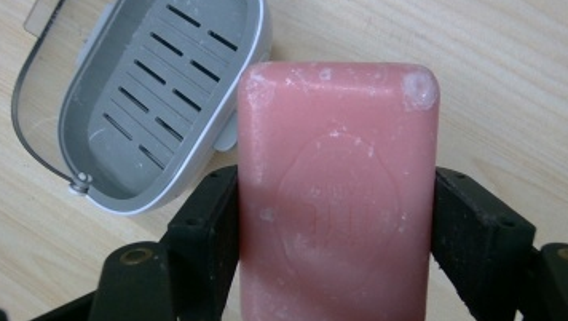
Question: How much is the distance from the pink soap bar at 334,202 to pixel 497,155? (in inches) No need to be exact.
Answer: 6

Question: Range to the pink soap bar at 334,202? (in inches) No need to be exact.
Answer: 3

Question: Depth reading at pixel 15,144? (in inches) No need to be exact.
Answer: 9

